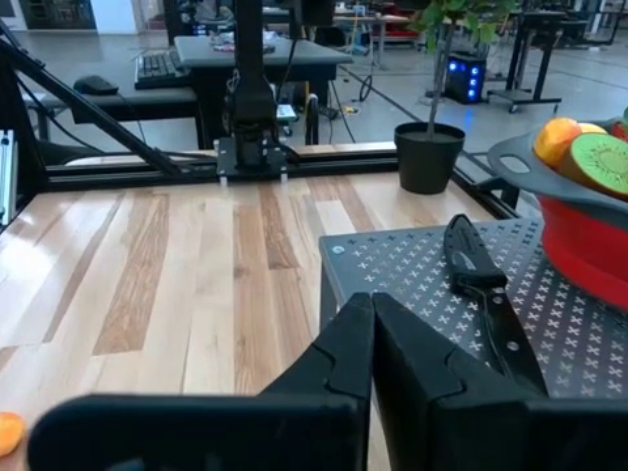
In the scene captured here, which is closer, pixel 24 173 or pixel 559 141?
pixel 559 141

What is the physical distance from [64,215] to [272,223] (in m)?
0.32

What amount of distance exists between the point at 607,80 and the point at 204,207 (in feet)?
19.56

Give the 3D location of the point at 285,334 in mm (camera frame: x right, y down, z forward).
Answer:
(-28, 101, 435)

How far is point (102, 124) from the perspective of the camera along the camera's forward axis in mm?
695

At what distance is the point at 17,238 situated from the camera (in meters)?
0.60

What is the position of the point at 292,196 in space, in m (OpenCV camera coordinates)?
(-0.036, -0.065, 0.725)

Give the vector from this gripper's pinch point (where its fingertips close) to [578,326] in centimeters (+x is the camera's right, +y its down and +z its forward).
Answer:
(14.1, 3.4, 13.3)

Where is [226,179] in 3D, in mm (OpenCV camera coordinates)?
(-154, -99, 763)

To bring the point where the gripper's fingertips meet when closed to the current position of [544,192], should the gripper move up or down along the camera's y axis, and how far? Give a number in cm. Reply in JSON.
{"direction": "up", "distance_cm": 4.2}

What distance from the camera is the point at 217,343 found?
424 mm

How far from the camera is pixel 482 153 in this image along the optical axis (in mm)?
3393

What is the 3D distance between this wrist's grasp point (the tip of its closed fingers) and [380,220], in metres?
0.55

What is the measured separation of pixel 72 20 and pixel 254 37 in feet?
16.79

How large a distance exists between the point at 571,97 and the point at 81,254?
5.26m

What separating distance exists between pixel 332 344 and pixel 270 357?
1.146 ft

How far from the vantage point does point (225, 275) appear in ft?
1.72

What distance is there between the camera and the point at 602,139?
242mm

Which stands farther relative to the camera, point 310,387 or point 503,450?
point 310,387

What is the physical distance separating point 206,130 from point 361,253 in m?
0.95

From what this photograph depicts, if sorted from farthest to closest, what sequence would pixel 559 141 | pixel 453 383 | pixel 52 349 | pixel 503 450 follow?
pixel 52 349 → pixel 559 141 → pixel 453 383 → pixel 503 450

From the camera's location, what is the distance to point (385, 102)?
468.0cm

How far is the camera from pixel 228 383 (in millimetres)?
380

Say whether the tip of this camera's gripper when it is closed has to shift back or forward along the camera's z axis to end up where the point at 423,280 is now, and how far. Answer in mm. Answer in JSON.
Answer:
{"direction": "forward", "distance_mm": 177}

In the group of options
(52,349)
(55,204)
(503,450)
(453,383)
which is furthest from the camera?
(55,204)

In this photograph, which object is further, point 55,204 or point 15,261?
point 55,204

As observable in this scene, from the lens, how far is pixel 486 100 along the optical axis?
494.8cm
